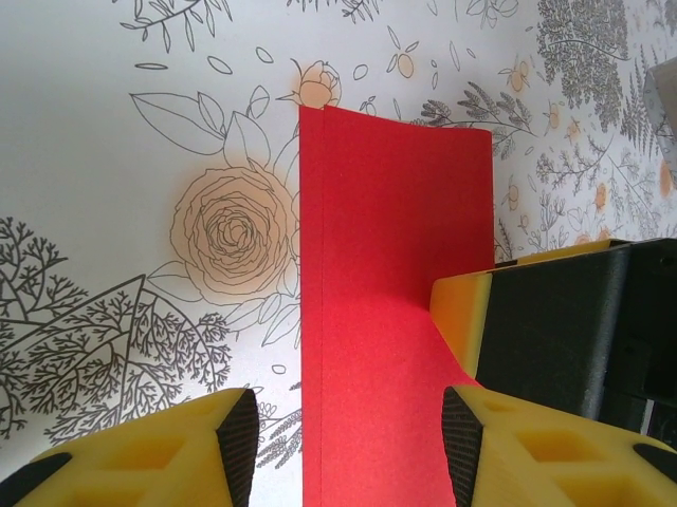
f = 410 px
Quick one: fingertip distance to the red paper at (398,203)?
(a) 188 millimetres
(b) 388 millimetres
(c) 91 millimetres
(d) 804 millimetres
c
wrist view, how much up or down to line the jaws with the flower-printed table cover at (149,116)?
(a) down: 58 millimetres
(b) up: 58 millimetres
b
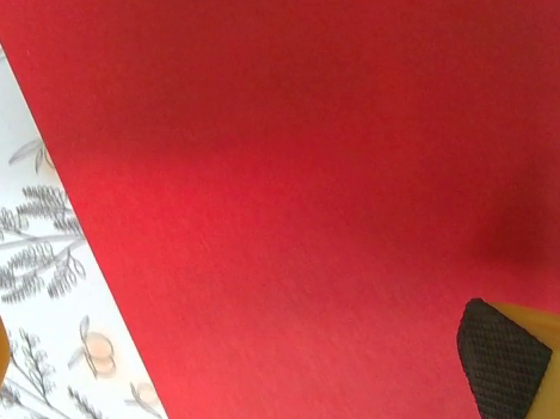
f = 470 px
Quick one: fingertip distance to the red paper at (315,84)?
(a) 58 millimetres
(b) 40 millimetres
a
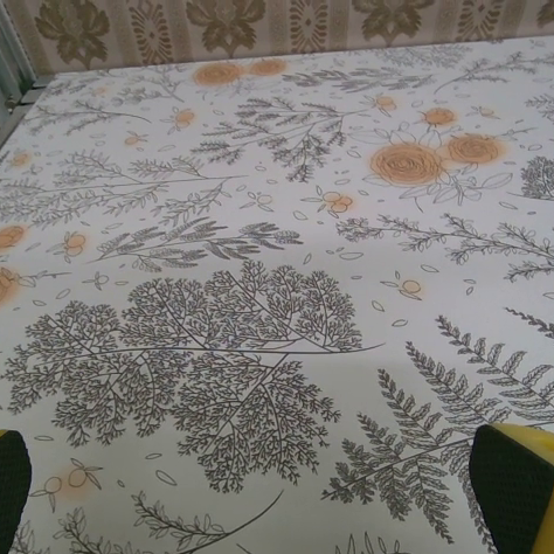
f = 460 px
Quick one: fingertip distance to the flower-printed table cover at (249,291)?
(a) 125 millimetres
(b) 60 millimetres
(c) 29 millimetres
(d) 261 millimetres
a
